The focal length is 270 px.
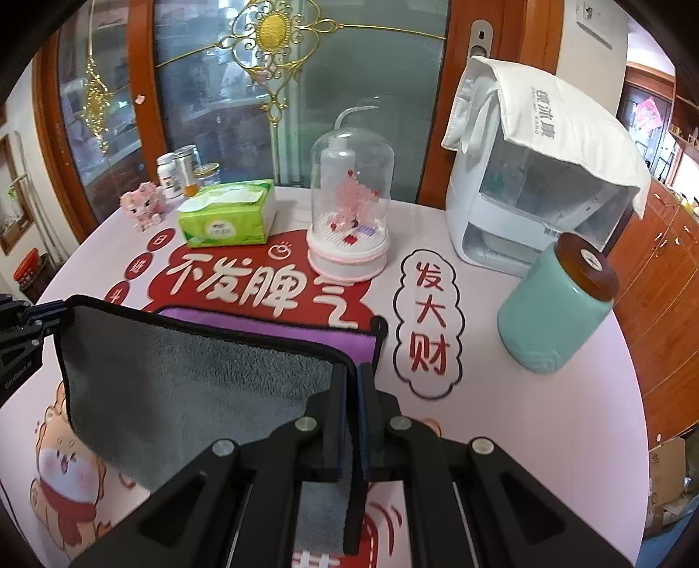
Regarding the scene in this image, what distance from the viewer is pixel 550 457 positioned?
18.6cm

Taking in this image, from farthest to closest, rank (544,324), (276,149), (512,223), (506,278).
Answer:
(276,149)
(506,278)
(512,223)
(544,324)

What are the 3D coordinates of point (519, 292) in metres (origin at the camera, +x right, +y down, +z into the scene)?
(0.189, -0.009, 0.256)

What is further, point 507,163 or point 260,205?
point 260,205

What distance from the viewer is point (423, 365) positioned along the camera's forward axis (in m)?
0.261

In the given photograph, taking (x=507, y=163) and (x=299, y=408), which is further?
(x=507, y=163)

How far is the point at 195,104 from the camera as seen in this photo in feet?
1.270

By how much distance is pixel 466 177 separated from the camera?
0.290m

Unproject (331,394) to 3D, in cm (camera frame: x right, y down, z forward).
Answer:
(-0.7, 3.5, 9.4)

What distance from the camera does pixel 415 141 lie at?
421 millimetres

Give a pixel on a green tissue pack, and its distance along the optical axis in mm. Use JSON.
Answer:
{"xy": [227, 216], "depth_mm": 325}

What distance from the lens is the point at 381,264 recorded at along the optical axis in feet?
1.082

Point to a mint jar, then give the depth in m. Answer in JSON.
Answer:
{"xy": [555, 306], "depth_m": 0.198}

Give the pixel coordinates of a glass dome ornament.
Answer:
(350, 210)

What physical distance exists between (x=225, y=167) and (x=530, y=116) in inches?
23.28

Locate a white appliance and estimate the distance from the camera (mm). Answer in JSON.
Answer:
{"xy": [524, 197], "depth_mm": 277}

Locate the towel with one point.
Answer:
(197,385)

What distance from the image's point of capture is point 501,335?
0.917ft

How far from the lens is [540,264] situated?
0.718 feet

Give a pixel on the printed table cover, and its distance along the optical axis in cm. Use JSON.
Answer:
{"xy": [503, 415], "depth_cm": 22.3}

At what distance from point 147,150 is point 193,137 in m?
0.156

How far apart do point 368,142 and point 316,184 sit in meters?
0.076

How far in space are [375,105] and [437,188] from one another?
19.8 centimetres
